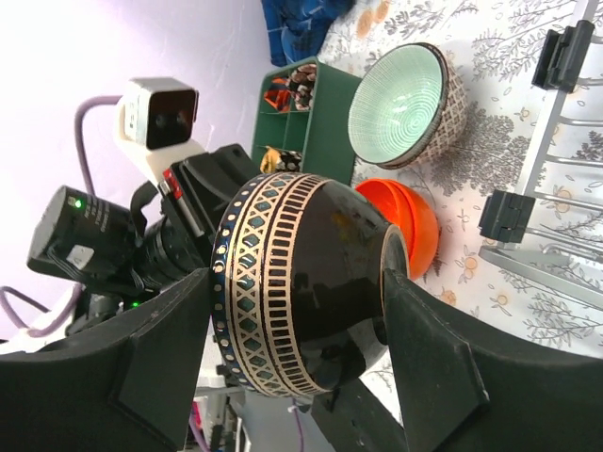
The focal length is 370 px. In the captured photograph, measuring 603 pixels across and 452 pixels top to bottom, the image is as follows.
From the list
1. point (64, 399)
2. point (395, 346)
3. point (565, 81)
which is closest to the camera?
point (64, 399)

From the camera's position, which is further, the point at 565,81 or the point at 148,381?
the point at 565,81

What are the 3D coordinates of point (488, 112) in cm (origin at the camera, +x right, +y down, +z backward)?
(16.7, -10.6, -32.9)

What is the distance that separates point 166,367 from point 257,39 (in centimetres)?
76.7

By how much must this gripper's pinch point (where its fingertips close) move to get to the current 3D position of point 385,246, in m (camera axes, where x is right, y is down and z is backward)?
(0.037, -0.012, -0.007)

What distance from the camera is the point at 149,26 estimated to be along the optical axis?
0.656m

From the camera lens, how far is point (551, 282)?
179 millimetres

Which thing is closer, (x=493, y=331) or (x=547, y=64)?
(x=493, y=331)

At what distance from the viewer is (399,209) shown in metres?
0.321

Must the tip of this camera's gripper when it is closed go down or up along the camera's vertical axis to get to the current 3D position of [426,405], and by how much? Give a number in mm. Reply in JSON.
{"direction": "down", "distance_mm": 24}

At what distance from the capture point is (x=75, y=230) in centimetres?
25.1

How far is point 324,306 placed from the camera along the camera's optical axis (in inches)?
5.41

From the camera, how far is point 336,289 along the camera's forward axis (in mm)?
139

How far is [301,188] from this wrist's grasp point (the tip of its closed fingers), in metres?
0.036

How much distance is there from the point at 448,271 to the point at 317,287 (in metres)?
0.259

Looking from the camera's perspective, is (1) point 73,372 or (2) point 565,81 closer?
(1) point 73,372

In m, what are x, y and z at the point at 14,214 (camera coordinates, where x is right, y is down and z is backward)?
(-0.514, -0.029, -0.655)

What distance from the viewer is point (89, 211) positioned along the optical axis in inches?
10.19

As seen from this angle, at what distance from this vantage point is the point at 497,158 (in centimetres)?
31.7

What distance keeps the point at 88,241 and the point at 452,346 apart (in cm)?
25.7

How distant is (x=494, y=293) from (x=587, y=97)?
6.35 inches

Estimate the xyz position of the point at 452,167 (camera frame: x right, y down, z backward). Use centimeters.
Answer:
(14.8, -6.2, -36.1)

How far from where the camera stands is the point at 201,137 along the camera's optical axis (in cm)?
74.6

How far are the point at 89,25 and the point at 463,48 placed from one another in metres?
0.607

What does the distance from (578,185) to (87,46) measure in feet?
2.405

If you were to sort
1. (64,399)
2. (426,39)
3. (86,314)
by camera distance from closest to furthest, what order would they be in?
(64,399)
(86,314)
(426,39)

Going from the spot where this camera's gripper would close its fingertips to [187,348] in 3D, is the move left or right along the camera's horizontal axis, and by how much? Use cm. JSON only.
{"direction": "left", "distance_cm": 3.2}
